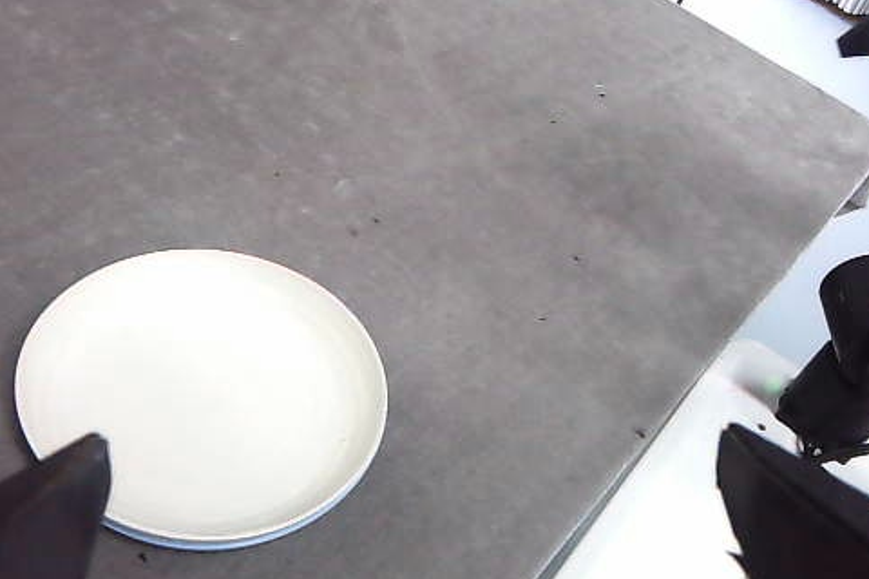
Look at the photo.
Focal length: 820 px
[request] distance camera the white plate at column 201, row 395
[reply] Approximately 49.2 cm.
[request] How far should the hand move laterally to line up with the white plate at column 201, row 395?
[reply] Left by 13.0 cm.
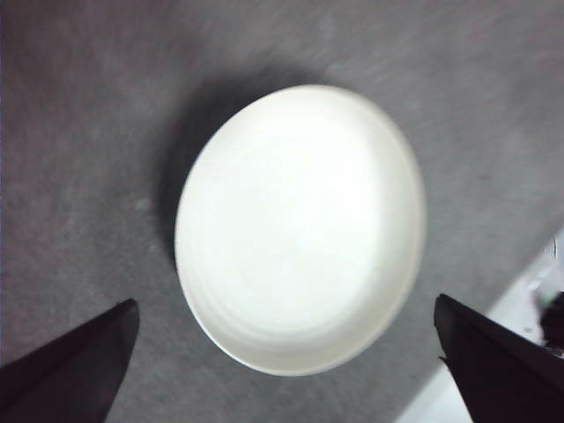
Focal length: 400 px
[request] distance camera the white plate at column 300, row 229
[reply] Approximately 31.2 cm.
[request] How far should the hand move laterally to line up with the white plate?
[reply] Right by 0.8 cm.
